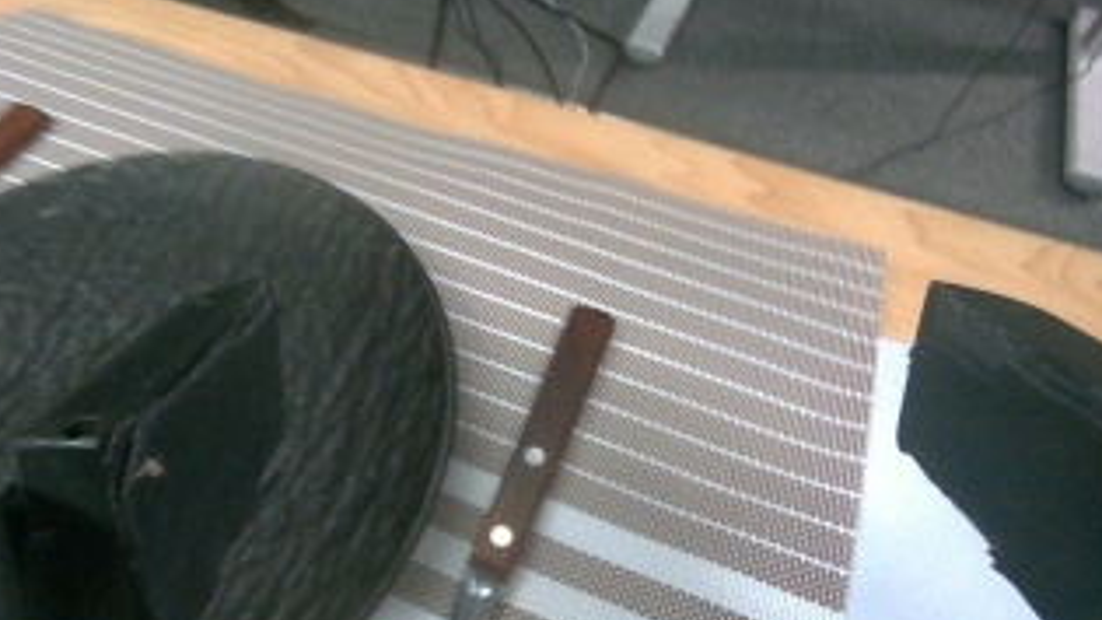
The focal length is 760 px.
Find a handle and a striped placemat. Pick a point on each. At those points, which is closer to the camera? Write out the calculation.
Handle: pixel (575, 359), depth: about 25.9 cm
Striped placemat: pixel (680, 586), depth: about 22.2 cm
Compare the depths: 22.2 < 25.9
Answer: striped placemat
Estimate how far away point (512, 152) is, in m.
0.345
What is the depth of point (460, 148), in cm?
34.4
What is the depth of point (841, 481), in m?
0.243
